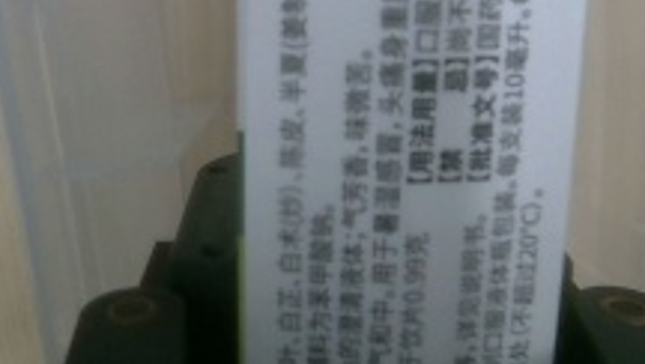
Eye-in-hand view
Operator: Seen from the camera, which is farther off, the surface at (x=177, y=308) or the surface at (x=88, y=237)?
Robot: The surface at (x=88, y=237).
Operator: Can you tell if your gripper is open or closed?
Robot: I can't tell for sure, because the printed box hides the space between the dark gripper parts.
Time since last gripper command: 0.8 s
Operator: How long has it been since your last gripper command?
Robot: It has been 0.8 seconds since my last gripper command.
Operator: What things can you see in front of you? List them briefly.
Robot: White box with printed text, dark gripper parts, clear plastic container, light wood-look surface
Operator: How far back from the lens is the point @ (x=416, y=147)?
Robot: 62 millimetres.
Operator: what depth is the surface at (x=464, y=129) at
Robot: 62 millimetres.
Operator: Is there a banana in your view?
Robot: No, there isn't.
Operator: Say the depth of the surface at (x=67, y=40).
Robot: 190 millimetres.
